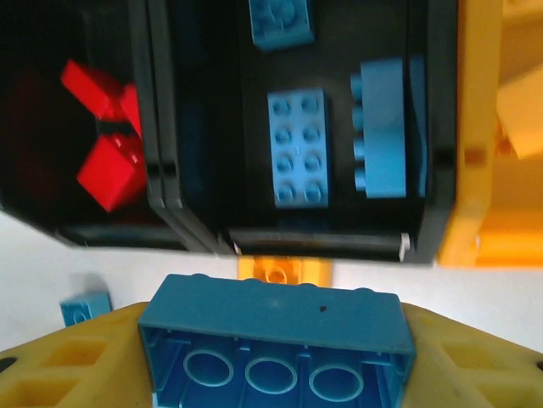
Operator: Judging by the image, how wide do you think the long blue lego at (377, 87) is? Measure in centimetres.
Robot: 2.4
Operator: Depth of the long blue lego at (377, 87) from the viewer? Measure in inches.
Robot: 6.2
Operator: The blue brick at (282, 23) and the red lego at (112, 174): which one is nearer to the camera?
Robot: blue brick
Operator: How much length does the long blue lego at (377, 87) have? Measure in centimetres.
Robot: 6.5
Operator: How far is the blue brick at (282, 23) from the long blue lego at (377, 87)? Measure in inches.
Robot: 2.6
